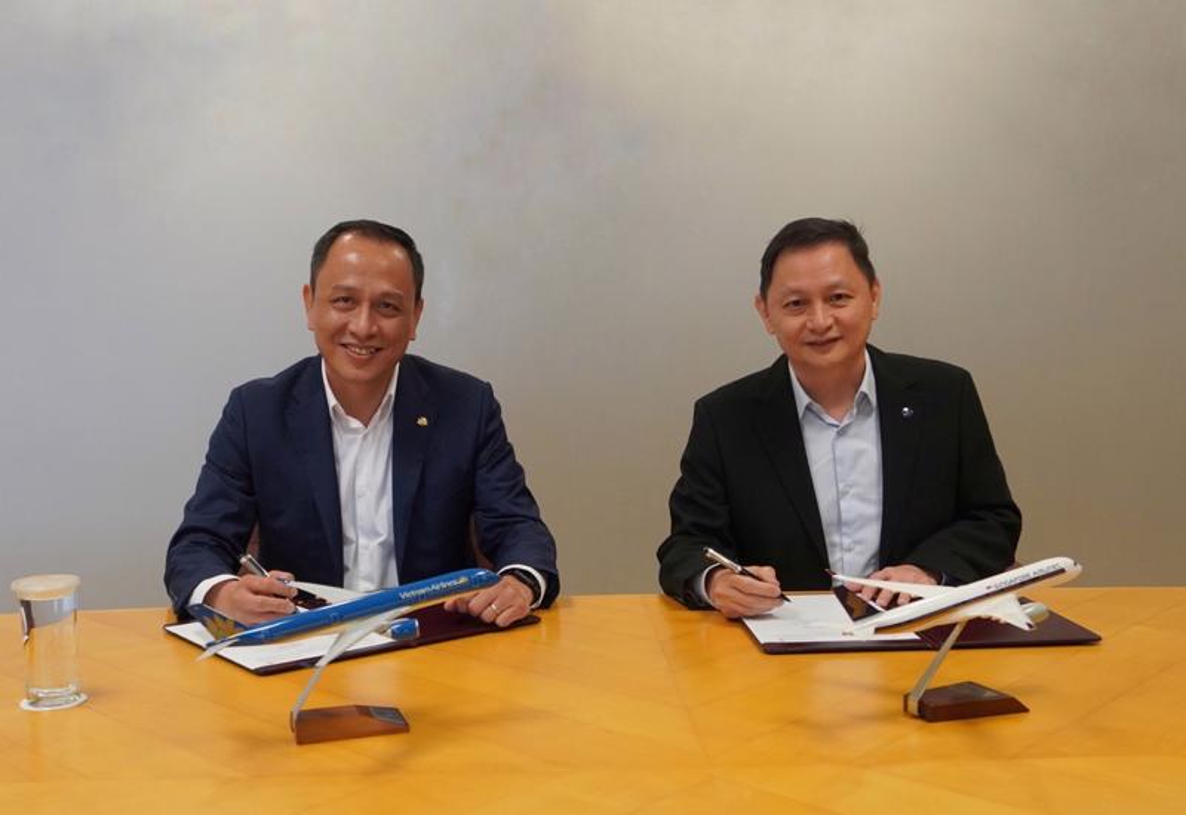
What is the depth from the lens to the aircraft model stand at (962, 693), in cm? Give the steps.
Opposite edges: (903, 707), (1027, 707)
Real size across the view ≈ 21.1 cm
Size in the image = 1027 − 903 = 124 px
Focal length ≈ 1120 px
Depth = focal length × real size / size in the image = 1120 × 21.1 / 124 = 190.6 cm
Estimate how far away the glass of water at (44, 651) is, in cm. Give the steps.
Opposite edges: (45, 573), (54, 710)
Real size across the view ≈ 25.0 cm
Size in the image = √((54 − 45)² + (710 − 573)²) = 137 px
Depth = focal length × real size / size in the image = 1120 × 25.0 / 137 = 204.4 cm
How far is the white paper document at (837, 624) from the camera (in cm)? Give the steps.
Opposite edges: (753, 637), (917, 635)
Real size across the view ≈ 35.9 cm
Size in the image = √((917 − 753)² + (637 − 635)²) = 164 px
Depth = focal length × real size / size in the image = 1120 × 35.9 / 164 = 245.2 cm
